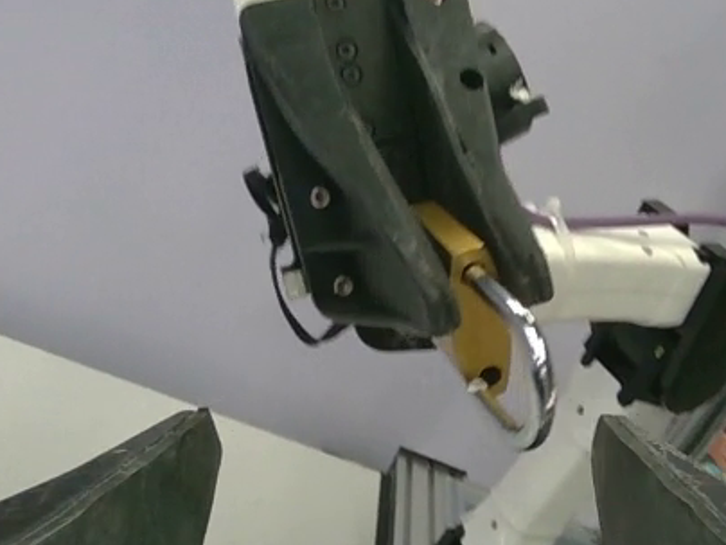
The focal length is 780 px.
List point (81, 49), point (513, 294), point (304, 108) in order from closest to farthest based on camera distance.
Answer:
point (513, 294) → point (304, 108) → point (81, 49)

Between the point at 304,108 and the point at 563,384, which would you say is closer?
the point at 304,108

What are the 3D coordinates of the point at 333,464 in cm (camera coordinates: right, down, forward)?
(-3.3, 22.3, 89.2)

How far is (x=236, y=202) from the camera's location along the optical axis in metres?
0.847

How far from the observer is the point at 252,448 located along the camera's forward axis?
0.864m

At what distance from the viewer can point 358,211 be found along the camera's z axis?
0.714ft

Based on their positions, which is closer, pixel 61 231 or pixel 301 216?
pixel 301 216

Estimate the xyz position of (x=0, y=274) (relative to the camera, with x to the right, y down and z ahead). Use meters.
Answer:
(-0.396, 0.004, 0.893)

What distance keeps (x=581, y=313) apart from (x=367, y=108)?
0.781 ft

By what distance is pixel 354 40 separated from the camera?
0.848 ft

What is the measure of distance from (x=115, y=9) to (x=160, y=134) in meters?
0.120

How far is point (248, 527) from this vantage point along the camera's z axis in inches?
29.76

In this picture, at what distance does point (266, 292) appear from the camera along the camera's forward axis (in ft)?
2.901

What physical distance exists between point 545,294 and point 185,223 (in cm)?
70.2

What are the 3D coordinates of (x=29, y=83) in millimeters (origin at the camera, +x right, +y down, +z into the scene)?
(-326, -184, 814)

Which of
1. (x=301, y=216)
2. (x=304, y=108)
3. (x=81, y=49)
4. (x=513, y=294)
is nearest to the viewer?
(x=513, y=294)

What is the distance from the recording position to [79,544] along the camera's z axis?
9.3 centimetres

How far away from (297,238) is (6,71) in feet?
2.197

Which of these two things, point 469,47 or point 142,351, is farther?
point 142,351

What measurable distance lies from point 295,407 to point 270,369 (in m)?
0.058

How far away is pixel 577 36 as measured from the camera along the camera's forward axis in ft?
2.627

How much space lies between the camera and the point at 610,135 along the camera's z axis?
2.761 feet

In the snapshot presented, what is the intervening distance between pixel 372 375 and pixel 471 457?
0.170 metres
